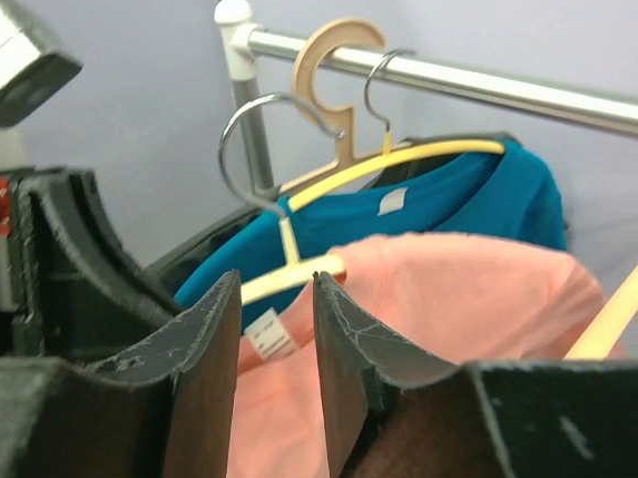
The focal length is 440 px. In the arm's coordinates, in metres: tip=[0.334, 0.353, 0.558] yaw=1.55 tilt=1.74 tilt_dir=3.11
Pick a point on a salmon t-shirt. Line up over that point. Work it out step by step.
Salmon t-shirt: at (471, 296)
Spot straight below the gripper: (302, 461)
Offset right in the image ≈ 0.100 m
Offset up in the image ≈ 0.056 m
Image right, in the arm's axes = (cos(yaw), sin(yaw)) = (cos(1.55), sin(1.55)) = (0.021, 1.000)
Image up, in the arm's axes = (-sin(yaw), cos(yaw)) = (-1.000, 0.021)
Move = offset right × image right + offset up × image up = 0.100 × (0.021, 1.000) + 0.056 × (-1.000, 0.021) = (-0.054, 0.101) m
New position = tip + move = (0.334, 0.353) + (-0.054, 0.101) = (0.280, 0.454) m
Distance to move = √((-0.054)² + 0.101²) = 0.115 m
Lined up before the move (within 0.02 m)? 0.115 ≥ 0.02, so no
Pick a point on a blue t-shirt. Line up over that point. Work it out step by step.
Blue t-shirt: at (488, 194)
Spot straight below the gripper: (302, 461)
Offset right in the image ≈ 0.182 m
Offset up in the image ≈ 0.227 m
Image right, in the arm's axes = (cos(yaw), sin(yaw)) = (cos(1.55), sin(1.55)) = (0.021, 1.000)
Image up, in the arm's axes = (-sin(yaw), cos(yaw)) = (-1.000, 0.021)
Move = offset right × image right + offset up × image up = 0.182 × (0.021, 1.000) + 0.227 × (-1.000, 0.021) = (-0.223, 0.187) m
New position = tip + move = (0.334, 0.353) + (-0.223, 0.187) = (0.111, 0.540) m
Distance to move = √((-0.223)² + 0.187²) = 0.291 m
Lined up before the move (within 0.02 m)? 0.291 ≥ 0.02, so no
